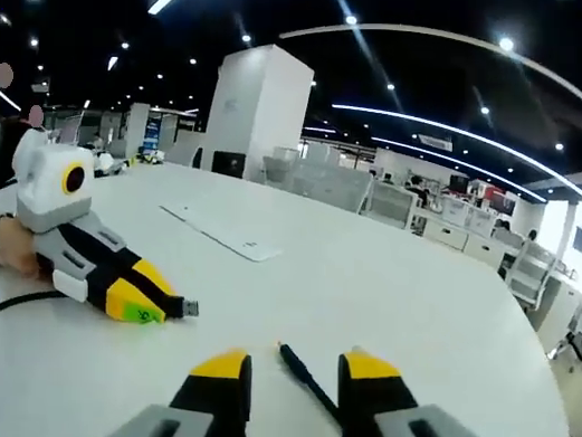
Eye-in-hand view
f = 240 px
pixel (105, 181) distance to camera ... 0.61 m.
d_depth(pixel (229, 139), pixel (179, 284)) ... 2.88 m.
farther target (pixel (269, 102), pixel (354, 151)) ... Pixel (354, 151).
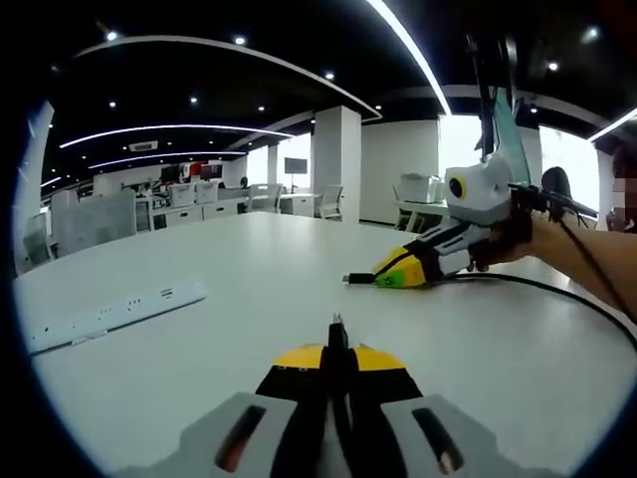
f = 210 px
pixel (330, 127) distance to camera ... 3.66 m.
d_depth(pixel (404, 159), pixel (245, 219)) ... 3.63 m.
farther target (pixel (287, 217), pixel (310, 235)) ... Pixel (287, 217).
